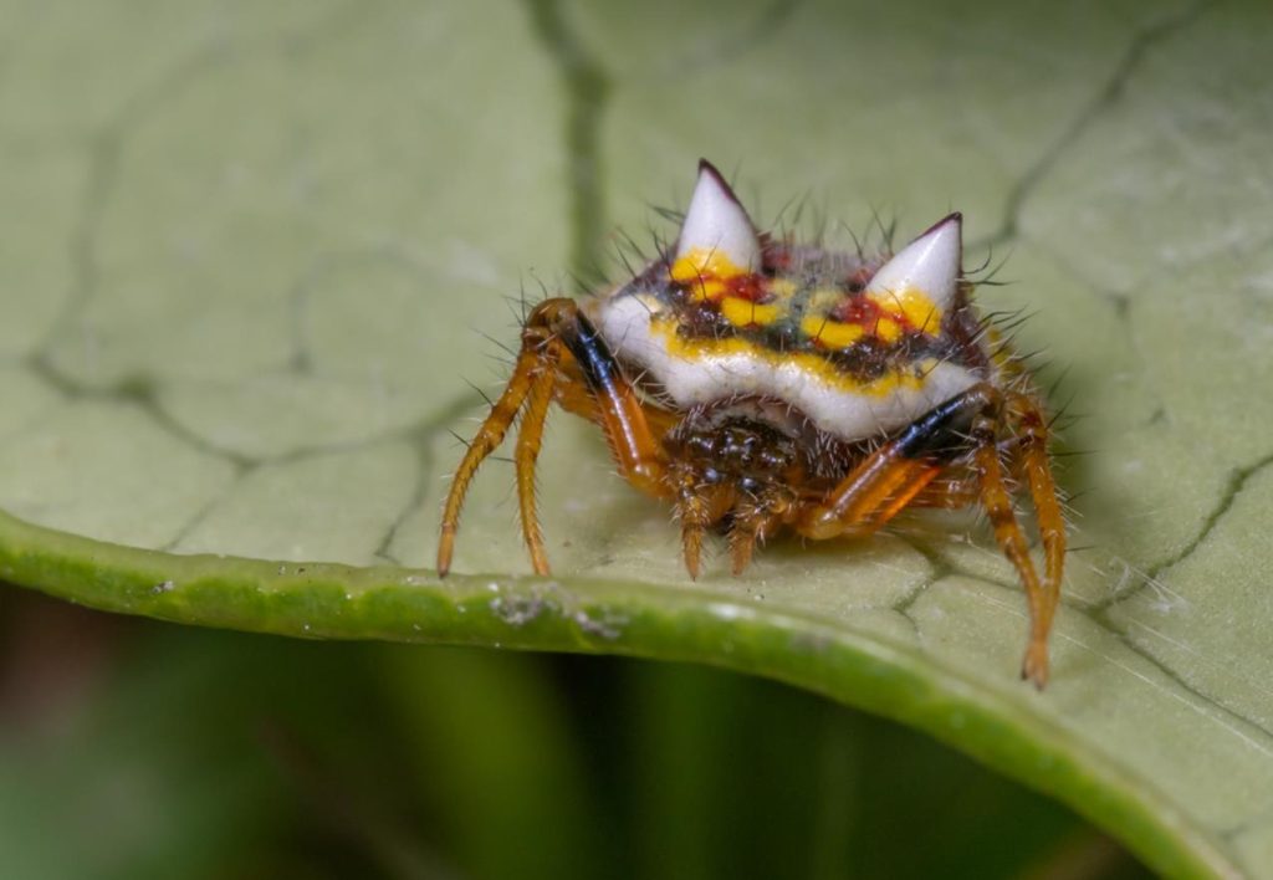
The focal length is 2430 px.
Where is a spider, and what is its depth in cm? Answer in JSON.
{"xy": [790, 394], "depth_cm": 4.6}
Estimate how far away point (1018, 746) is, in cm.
3.8
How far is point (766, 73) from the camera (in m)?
0.054
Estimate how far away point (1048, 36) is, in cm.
5.3
